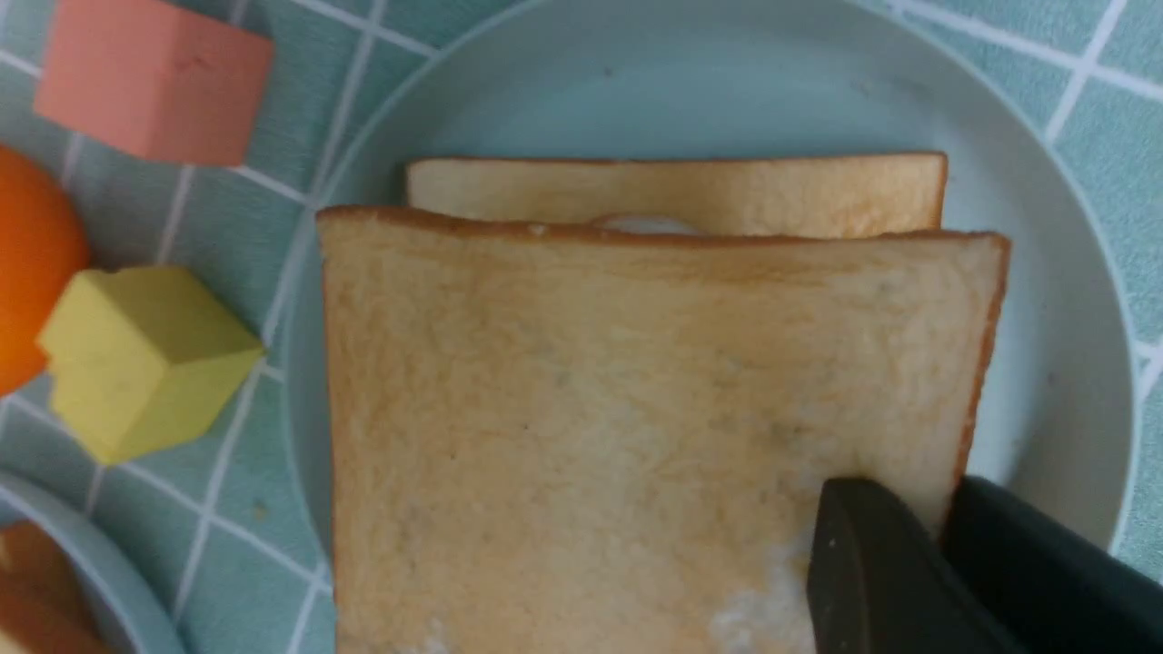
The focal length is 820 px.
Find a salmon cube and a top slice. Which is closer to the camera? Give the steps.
Salmon cube: pixel (150, 81), depth ~ 20.7 cm
Top slice: pixel (590, 436), depth ~ 11.4 cm
Depths: 11.4 < 20.7
Answer: top slice
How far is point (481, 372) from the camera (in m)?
0.115
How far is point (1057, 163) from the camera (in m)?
0.163
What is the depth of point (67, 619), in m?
0.244
